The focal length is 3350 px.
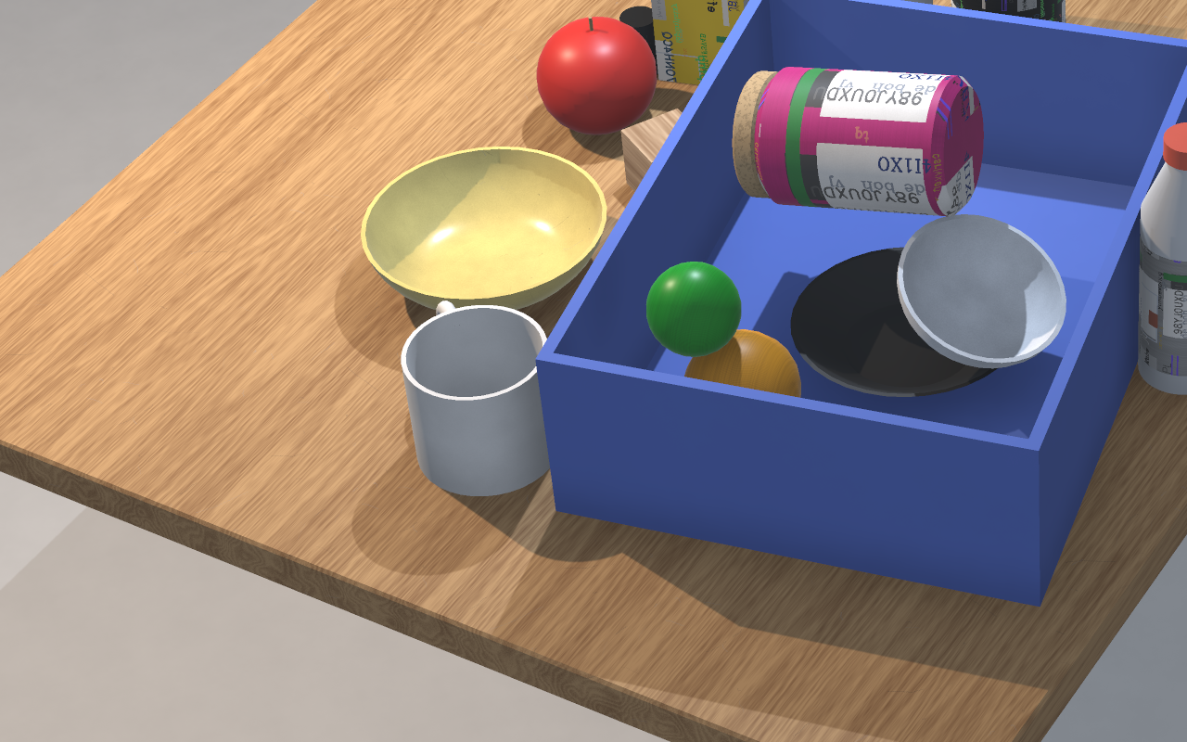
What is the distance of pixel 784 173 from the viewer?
6.752ft

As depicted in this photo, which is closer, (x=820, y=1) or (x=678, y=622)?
(x=678, y=622)

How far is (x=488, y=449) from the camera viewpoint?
6.589 ft

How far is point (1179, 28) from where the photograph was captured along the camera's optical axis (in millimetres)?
2337

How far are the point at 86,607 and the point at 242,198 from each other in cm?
79.9

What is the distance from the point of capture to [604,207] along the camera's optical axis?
2170 millimetres

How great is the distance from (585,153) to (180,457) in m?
0.382

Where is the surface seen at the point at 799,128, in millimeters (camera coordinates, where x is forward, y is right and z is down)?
(2045, 126, -148)

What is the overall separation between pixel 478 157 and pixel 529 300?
0.486 ft

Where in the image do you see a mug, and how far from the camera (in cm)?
(477, 428), 199.7 cm

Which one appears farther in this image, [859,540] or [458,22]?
[458,22]

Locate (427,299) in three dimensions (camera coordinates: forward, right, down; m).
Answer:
(2.122, -0.106, -0.046)

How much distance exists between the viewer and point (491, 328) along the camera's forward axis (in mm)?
2058

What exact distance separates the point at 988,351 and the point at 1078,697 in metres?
0.809

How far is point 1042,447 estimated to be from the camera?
1.848m

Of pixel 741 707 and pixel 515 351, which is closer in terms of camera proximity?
pixel 741 707

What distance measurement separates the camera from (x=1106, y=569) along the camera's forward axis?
193.6 centimetres

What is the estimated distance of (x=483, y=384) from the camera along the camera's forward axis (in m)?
2.088

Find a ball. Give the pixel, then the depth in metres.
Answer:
[694, 309], 1.962 metres
